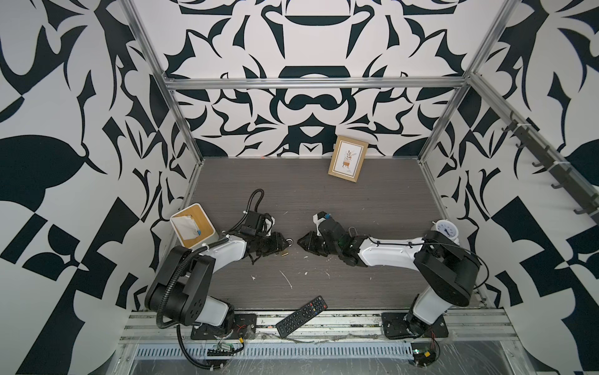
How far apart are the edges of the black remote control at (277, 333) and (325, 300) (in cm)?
18.2
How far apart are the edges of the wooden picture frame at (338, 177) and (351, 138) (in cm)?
19.5
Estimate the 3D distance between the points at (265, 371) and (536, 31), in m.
1.256
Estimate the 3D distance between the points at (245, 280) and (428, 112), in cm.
105.8
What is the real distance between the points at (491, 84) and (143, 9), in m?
1.225
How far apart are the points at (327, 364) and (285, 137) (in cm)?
92.2
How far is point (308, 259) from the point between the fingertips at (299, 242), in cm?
8.1
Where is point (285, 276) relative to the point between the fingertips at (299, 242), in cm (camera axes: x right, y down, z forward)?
-5.2, 12.2, -1.3
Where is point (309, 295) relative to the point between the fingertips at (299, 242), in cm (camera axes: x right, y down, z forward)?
3.3, 17.0, -5.4
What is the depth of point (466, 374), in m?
0.681
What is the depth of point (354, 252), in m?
0.645
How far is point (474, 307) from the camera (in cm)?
80.4
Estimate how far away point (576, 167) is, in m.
0.585
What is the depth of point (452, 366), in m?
0.694
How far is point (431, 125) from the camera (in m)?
1.154
